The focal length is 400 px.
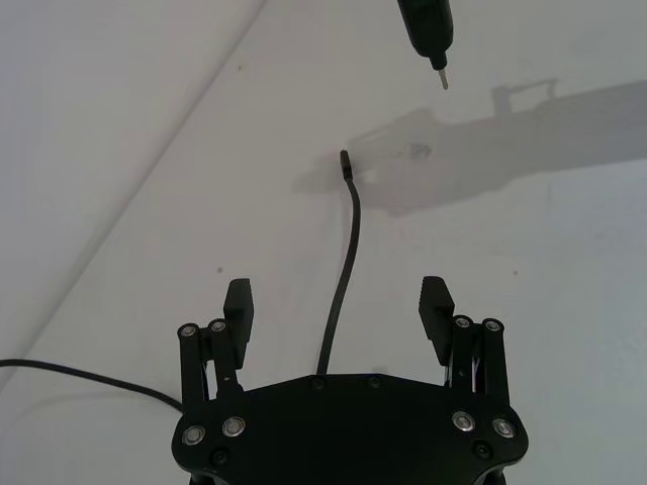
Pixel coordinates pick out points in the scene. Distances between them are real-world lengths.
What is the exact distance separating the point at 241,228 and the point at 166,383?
13.4cm

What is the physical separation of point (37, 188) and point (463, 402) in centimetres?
40.8

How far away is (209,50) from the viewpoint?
20.62 inches

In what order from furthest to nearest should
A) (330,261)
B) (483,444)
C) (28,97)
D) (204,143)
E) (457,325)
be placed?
(204,143) > (28,97) > (330,261) > (457,325) > (483,444)

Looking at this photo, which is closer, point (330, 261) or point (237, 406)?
point (237, 406)

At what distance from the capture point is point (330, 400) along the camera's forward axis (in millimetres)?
106

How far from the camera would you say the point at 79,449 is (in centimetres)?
27.0

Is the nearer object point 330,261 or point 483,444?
point 483,444

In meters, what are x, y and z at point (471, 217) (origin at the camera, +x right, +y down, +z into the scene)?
(0.103, -0.018, 0.273)

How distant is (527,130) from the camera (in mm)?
303

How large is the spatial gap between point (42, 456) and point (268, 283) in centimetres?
19.9

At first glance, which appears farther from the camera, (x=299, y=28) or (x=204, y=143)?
(x=299, y=28)

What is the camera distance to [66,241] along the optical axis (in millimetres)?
392

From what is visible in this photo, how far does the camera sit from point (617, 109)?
11.47 inches

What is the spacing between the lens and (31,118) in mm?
353

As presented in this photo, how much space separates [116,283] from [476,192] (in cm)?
31.4

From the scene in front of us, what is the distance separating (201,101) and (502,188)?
1.243 feet

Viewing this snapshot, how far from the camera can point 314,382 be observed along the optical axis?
11.2 cm

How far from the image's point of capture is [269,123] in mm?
415

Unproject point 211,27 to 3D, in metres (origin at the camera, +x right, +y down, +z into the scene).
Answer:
(-0.147, -0.286, 0.523)

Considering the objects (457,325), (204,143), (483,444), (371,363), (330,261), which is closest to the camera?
(483,444)

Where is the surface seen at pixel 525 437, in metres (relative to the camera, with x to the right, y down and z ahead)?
(0.050, 0.048, 0.098)

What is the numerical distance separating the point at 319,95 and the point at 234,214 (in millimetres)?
161
